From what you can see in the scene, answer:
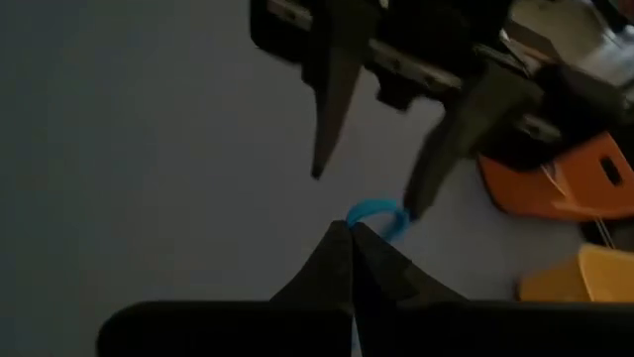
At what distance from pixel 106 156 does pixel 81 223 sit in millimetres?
54

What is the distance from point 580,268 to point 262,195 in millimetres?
288

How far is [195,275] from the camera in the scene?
0.228 m

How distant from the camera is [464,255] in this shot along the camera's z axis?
1.115ft

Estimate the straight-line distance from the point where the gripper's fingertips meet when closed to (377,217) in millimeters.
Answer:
206

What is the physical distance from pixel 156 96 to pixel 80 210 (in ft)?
0.376

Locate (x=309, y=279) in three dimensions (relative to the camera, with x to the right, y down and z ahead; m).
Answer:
(-0.002, 0.020, 0.066)

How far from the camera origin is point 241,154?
28.7 centimetres

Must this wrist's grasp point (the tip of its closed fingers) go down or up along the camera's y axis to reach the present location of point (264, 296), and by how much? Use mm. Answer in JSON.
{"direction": "down", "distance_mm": 68}

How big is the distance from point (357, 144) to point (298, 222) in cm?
12.0

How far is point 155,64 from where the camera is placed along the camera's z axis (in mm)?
294

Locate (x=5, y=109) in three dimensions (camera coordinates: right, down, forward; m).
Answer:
(-0.223, -0.050, 0.227)

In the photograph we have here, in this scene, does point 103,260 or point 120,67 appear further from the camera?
point 120,67

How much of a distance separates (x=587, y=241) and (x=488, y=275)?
22.3 centimetres

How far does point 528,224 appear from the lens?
41.0 centimetres

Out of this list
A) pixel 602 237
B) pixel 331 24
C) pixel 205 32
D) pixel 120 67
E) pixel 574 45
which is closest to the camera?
pixel 331 24

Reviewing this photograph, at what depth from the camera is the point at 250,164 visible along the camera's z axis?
287mm

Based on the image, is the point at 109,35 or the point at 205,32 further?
the point at 205,32

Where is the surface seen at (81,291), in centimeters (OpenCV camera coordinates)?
(-14.7, 6.8, 19.7)

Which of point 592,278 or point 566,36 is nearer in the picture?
point 592,278

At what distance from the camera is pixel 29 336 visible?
0.179m

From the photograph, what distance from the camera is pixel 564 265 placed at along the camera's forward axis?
0.979 feet

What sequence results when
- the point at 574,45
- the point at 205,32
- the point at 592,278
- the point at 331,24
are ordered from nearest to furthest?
the point at 331,24 → the point at 205,32 → the point at 592,278 → the point at 574,45

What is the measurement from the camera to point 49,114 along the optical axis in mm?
237

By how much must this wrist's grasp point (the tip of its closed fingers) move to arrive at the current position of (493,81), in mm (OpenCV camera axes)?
(64, -60, 26)

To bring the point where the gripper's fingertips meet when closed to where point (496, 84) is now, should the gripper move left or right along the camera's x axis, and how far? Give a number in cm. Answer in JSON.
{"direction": "right", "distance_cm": 6.5}

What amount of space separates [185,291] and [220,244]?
0.132ft
